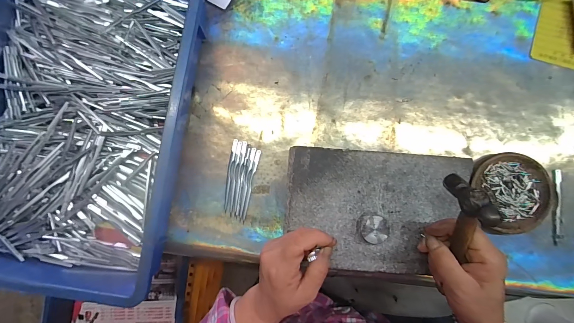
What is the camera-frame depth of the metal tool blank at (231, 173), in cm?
41.7
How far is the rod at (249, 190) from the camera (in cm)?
41.7
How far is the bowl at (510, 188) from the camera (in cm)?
41.4
